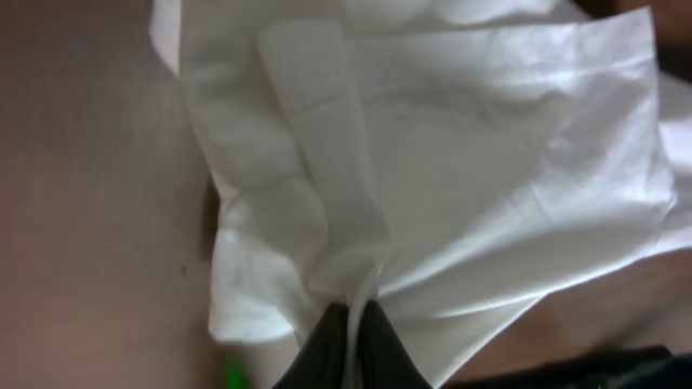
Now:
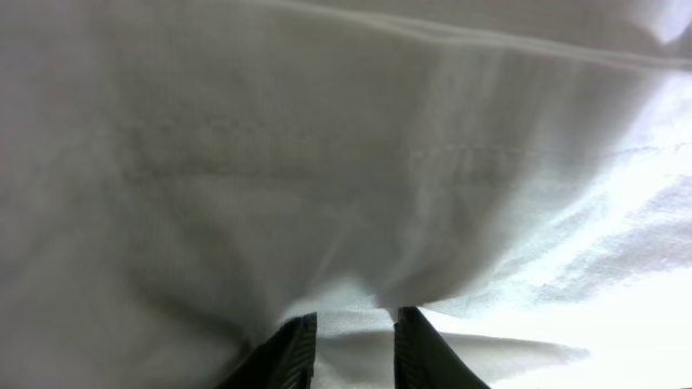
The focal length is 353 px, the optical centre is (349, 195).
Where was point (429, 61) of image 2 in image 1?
out of view
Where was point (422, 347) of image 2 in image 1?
on the gripper
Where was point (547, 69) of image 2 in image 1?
out of view
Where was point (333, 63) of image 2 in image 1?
out of view
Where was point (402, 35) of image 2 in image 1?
out of view
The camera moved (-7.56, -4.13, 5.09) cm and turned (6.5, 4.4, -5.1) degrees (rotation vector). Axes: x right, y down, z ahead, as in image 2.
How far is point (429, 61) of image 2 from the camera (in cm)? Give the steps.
Same point in image 1: out of view, so can't triangulate
Depth ≈ 7.8 cm
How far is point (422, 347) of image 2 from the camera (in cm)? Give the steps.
Same point in image 1: it moves with the camera, so can't triangulate
Depth ≈ 6.7 cm
